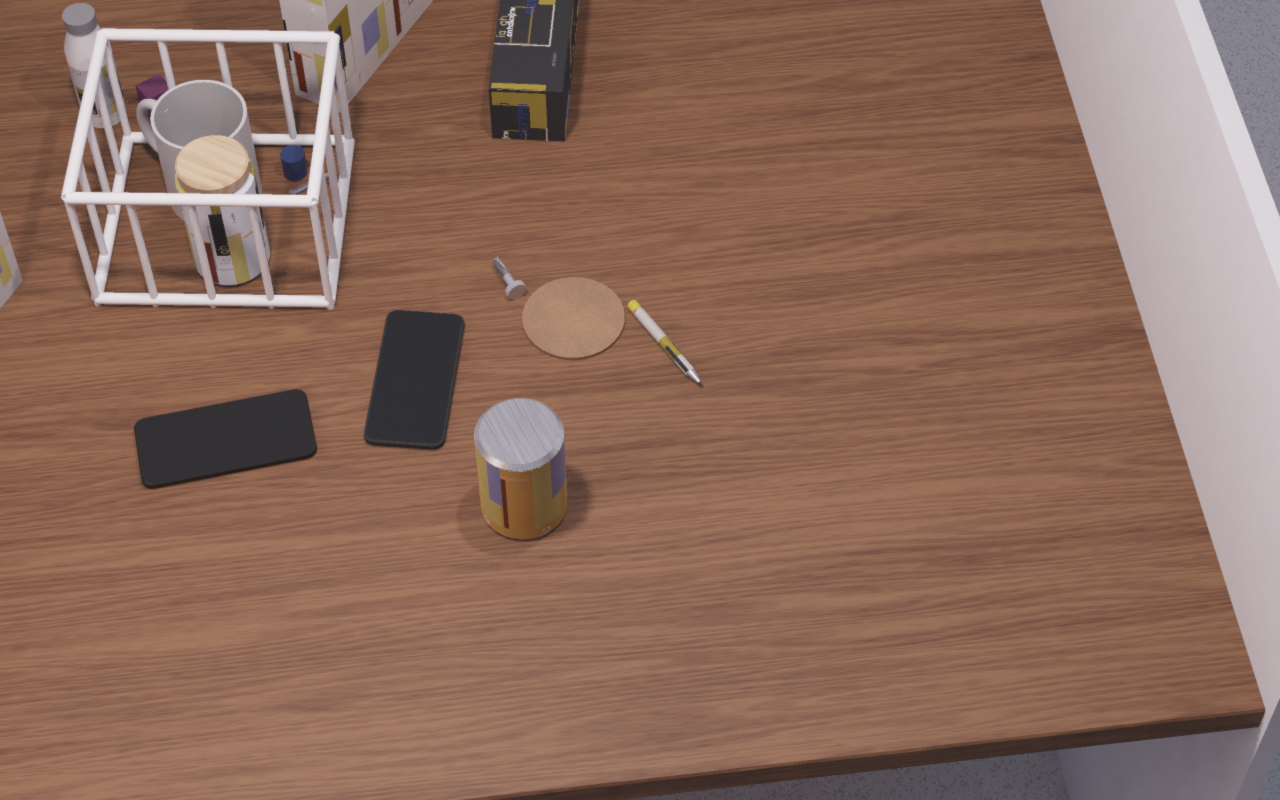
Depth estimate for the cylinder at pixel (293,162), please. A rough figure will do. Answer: 2.2 meters
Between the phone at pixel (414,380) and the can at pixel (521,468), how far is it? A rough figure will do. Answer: 0.2 meters
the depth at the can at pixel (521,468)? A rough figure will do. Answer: 1.9 meters
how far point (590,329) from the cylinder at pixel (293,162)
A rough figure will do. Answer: 0.3 meters
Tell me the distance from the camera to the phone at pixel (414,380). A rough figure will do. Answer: 2.1 meters
